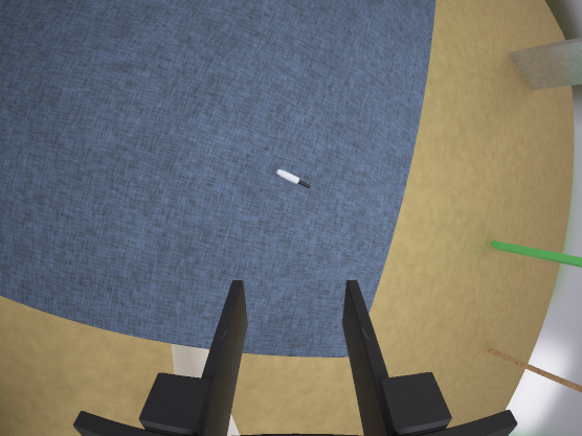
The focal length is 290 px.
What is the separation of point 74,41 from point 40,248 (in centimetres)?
22.6

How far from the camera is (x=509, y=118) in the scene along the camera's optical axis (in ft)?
5.880

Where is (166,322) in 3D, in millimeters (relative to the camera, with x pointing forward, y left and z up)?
(297, 140, -117)

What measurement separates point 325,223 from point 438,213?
1.353m

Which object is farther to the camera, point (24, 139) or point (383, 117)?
point (383, 117)

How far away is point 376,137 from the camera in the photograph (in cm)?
38.2

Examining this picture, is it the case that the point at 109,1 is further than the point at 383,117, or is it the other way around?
the point at 383,117

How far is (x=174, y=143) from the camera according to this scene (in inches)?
11.09

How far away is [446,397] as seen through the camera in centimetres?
185.7

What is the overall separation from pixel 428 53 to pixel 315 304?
0.449 m

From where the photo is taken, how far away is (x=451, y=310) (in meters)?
1.658

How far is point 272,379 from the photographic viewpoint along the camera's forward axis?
1175 mm

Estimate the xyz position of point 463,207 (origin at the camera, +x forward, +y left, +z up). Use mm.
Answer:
(1579, -1047, 63)

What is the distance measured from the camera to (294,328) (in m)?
0.363

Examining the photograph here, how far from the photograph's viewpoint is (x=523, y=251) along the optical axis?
60.57 inches

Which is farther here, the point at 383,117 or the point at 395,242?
the point at 395,242

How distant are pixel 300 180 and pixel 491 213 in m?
1.983
